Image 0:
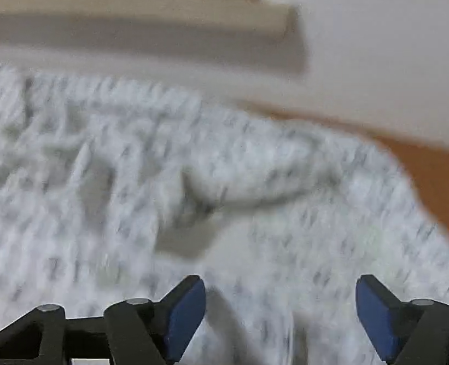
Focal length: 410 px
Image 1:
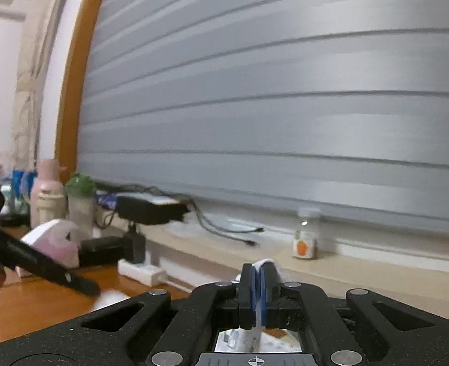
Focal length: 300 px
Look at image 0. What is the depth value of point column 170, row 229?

208 millimeters

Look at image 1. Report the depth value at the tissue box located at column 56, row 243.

621 millimeters

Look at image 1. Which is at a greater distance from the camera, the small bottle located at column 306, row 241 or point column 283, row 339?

the small bottle located at column 306, row 241

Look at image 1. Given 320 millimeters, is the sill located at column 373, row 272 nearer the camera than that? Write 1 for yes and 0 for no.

0

